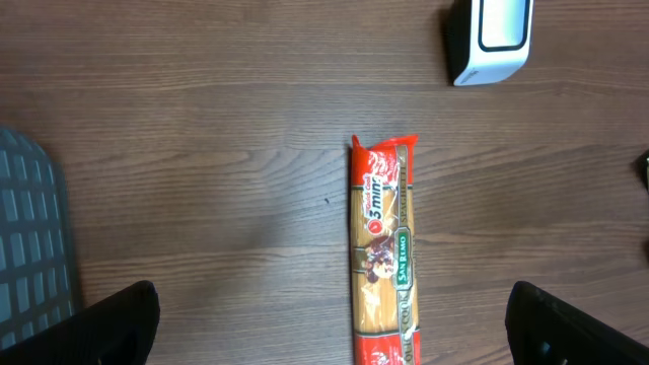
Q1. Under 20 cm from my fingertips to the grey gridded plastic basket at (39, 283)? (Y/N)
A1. N

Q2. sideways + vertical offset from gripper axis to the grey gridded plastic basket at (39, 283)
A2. left by 25.0 cm / down by 13.1 cm

